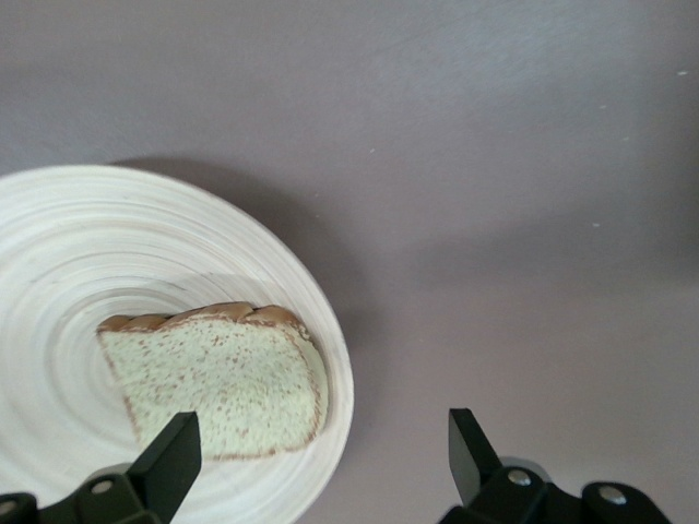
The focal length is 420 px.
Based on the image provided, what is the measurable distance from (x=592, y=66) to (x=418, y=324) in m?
0.204

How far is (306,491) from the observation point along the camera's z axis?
0.990 feet

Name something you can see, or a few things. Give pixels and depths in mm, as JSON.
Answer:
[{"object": "bread", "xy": [213, 382], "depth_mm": 268}]

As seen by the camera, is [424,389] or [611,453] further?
[611,453]

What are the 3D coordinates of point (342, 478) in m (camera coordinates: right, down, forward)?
(-0.008, 0.175, 0.342)

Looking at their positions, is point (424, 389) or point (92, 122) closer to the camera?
point (92, 122)

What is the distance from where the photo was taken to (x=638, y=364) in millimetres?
327

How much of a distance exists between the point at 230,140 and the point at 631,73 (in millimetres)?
260

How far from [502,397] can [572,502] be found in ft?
0.791

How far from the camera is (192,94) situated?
25.9 cm

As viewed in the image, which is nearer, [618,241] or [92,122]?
[92,122]

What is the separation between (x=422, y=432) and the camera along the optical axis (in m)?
0.333

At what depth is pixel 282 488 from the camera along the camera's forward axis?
30.7cm

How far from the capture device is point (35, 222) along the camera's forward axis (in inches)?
9.18

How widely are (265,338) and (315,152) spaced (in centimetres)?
12.2

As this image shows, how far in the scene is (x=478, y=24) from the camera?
0.256 meters

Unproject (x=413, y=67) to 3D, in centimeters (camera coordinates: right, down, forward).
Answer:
(3.8, -12.2, 26.1)

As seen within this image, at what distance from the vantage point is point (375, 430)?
33.1cm
